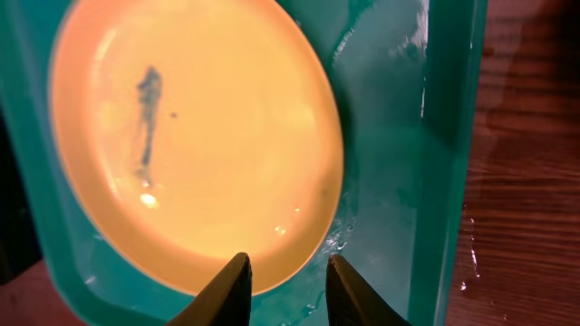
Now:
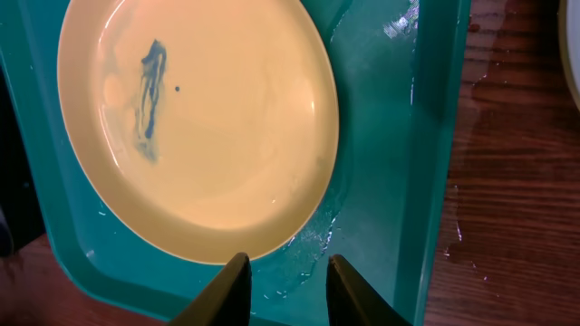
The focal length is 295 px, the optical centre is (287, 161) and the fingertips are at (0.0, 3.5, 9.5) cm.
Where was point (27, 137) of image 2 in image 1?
[23, 162]
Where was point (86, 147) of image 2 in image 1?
[81, 171]
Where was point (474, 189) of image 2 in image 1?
[491, 222]
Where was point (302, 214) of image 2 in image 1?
[306, 246]
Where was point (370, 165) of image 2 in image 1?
[377, 194]
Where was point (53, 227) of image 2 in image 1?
[51, 255]
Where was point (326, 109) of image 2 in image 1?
[329, 137]
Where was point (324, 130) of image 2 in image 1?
[327, 159]
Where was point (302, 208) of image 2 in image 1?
[306, 238]
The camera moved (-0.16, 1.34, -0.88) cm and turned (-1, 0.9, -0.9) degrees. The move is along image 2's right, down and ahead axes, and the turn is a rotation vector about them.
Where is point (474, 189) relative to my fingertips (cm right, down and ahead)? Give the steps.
In image 1: (491, 222)
Lens distortion: small
Corrected for the turn = (491, 222) rotated by (1, -0.9, 0.9) degrees = (483, 219)
Shift in y = 219 - 189 = 30 px
Pixels from centre = 219 - 161 = 58 px
Depth = (focal length * move down - pixels from centre * move ahead) / shift = (295 * 1.34 - 58 * (-0.88)) / 30 = (395.3 - (-51.04)) / 30 = 446.34 / 30 = 14.9 cm
Right of the camera ≈ 9.6 cm
Down from the camera ≈ 1.4 cm
Offset = (right, down, depth) - fingertips = (9.6, 1.4, 14.9) - (0.0, 3.5, 9.5) = (9.6, -2.1, 5.4) cm
Is that point where the fingertips would close? no
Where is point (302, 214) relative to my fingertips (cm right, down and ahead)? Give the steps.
In image 1: (306, 246)
Lens distortion: small
Corrected for the turn = (306, 246) rotated by (1, -0.9, 0.9) degrees = (300, 241)
Shift in y = 241 - 214 = 27 px
Pixels from centre = 241 - 161 = 80 px
Depth = (focal length * move down - pixels from centre * move ahead) / shift = (295 * 1.34 - 80 * (-0.88)) / 27 = (395.3 - (-70.4)) / 27 = 465.7 / 27 = 17.2 cm
Right of the camera = (x - centre x) * depth / focal length = (302 - 287) * 17.2 / 295 = 0.9 cm
Down from the camera = (y - centre y) * depth / focal length = (214 - 161) * 17.2 / 295 = 3.1 cm
Offset = (right, down, depth) - fingertips = (0.9, 3.1, 17.2) - (0.0, 3.5, 9.5) = (0.9, -0.4, 7.7) cm
Is that point where the fingertips would close? no
